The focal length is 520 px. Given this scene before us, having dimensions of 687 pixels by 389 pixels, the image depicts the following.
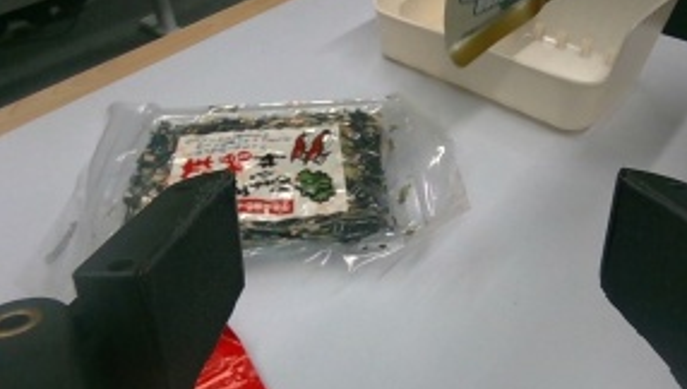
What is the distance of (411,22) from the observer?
0.45m

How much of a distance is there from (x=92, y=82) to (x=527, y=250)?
43.1 cm

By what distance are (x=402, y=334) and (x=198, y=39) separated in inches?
16.34

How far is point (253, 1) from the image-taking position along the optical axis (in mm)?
637

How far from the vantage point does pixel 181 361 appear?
80mm

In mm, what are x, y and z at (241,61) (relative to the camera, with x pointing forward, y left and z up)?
(513, 95, 126)

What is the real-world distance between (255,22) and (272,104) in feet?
0.59

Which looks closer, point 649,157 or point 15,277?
point 15,277

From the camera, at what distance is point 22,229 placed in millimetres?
365

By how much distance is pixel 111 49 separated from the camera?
6.321 feet

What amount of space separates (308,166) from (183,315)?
11.51 inches

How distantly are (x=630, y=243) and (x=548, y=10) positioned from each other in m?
0.46

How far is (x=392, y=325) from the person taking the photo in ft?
0.96

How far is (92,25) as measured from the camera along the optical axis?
207.2cm

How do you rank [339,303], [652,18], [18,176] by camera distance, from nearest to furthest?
[339,303] → [652,18] → [18,176]

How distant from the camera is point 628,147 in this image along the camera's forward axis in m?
0.40

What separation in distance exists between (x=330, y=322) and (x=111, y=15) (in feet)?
7.09

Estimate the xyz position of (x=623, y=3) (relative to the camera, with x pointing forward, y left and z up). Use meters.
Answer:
(0.438, -0.242, 0.165)

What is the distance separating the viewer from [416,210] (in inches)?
13.16

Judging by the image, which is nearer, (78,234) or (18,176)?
(78,234)

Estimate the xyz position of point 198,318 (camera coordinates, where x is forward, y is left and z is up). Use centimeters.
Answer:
(8.6, 2.3, -2.0)

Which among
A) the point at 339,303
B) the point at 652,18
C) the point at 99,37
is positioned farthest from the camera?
the point at 99,37

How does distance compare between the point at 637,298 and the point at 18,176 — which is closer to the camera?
the point at 637,298
